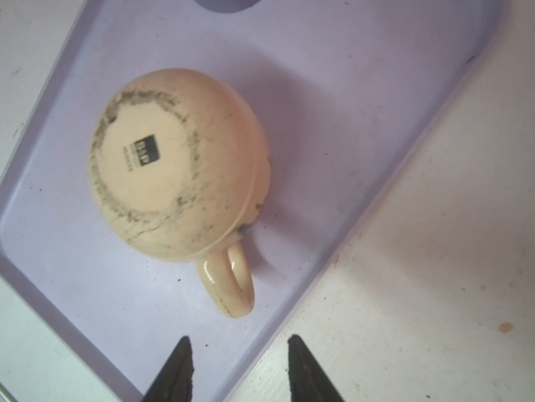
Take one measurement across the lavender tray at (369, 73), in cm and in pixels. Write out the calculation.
Actual span ≈ 27.6 cm
Edge pixels: (75, 24), (352, 229)
Span in the image = √((352 - 75)² + (229 - 24)²) = 345 px
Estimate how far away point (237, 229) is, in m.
0.121
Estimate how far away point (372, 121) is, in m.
0.163
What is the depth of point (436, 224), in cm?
16.0
